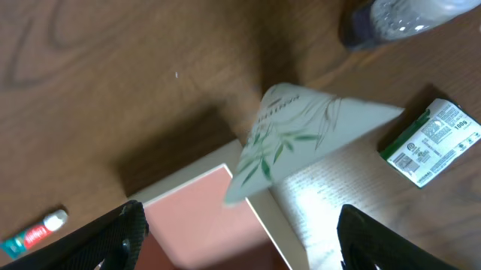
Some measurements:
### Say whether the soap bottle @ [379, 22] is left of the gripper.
no

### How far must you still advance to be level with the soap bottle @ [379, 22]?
13 cm

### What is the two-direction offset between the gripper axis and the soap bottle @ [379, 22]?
right by 10 cm, then up by 7 cm

